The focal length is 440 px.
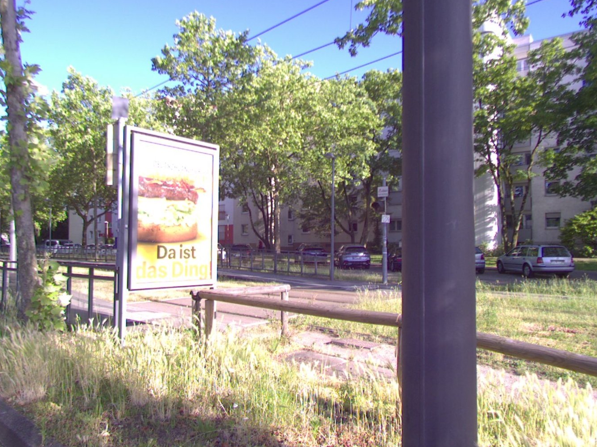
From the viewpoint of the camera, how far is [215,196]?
6.20 meters

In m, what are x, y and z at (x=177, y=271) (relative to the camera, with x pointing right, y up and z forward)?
(-1.58, -0.61, 5.71)

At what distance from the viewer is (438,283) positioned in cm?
1434

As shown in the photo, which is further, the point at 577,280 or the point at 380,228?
the point at 380,228

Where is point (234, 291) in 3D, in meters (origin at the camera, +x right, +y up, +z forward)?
(-0.76, -0.78, 5.16)

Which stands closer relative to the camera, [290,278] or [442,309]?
[442,309]

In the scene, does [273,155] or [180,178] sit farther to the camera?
[273,155]

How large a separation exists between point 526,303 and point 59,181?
35455mm

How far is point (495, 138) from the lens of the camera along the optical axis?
117 feet

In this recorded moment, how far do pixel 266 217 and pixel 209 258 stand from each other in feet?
129

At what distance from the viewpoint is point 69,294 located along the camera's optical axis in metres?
5.39

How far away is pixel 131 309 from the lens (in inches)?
364

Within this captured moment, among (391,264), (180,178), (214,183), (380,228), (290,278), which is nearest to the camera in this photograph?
(180,178)

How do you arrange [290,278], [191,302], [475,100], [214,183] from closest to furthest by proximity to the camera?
[475,100] < [214,183] < [191,302] < [290,278]

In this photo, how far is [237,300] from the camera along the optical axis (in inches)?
423

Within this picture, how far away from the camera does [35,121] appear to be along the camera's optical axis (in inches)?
213

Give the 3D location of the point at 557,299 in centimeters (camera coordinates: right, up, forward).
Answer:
(560, -162, 994)

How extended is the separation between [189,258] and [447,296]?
7.62 m

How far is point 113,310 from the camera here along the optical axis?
8847 millimetres

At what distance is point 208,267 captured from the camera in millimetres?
6094

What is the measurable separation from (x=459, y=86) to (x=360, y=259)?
24468mm

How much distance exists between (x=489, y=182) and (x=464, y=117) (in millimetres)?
39309

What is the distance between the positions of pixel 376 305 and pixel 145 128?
579 centimetres
